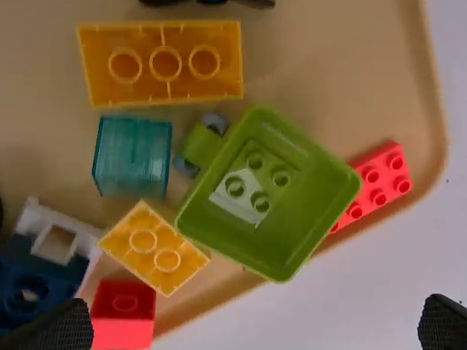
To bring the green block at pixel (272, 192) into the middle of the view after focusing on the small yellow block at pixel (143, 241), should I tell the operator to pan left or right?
right
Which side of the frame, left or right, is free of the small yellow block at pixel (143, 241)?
right
